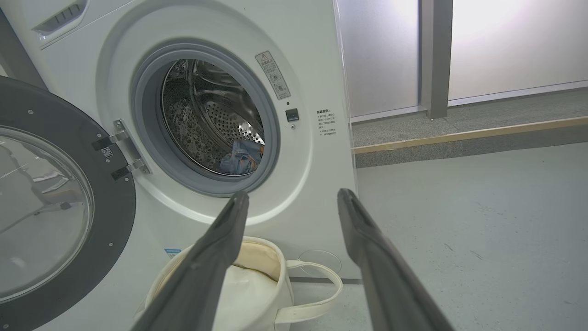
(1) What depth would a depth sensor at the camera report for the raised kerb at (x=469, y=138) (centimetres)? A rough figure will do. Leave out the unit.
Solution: 96
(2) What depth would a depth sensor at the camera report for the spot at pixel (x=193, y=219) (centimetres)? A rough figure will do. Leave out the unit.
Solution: 59
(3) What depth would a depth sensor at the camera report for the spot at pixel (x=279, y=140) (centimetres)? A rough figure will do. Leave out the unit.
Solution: 45
